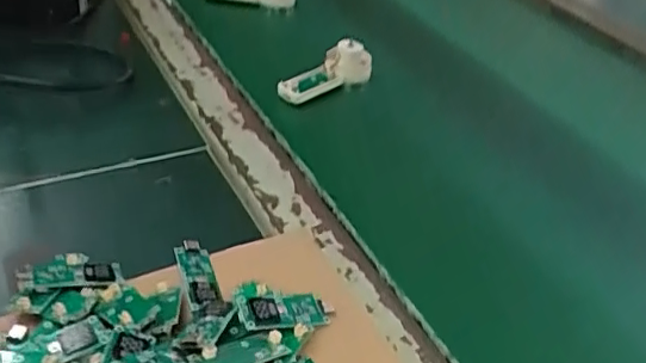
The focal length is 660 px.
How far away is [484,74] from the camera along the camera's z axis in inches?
25.99

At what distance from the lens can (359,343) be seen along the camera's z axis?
0.329m

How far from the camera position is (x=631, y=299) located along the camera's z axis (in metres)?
0.779

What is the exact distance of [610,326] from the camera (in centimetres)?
78.7

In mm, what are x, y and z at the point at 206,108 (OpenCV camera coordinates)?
(-82, -52, 471)

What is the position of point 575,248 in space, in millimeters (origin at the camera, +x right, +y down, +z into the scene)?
(295, 79, 778)

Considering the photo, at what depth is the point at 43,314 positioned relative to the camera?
31.4cm

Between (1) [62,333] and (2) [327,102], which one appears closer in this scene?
(1) [62,333]

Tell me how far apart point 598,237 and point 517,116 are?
0.190 metres

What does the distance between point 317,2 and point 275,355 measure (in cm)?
47.1

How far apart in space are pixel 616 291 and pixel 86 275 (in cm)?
64.9

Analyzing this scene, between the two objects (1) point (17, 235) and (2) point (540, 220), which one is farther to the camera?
(2) point (540, 220)

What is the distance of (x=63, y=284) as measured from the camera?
0.332 meters

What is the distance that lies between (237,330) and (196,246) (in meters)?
0.065

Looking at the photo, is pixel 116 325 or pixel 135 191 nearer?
pixel 116 325

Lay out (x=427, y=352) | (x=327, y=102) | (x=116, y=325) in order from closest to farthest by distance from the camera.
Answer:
(x=116, y=325), (x=427, y=352), (x=327, y=102)

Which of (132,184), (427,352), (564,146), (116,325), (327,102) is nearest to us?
(116,325)

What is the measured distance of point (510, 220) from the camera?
0.759m

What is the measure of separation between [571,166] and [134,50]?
0.489 metres

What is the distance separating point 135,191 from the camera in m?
0.416

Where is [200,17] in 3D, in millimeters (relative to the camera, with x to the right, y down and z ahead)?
(-102, -137, 554)

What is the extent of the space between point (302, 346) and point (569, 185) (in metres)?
0.529

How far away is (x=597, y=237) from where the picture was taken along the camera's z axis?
2.540ft
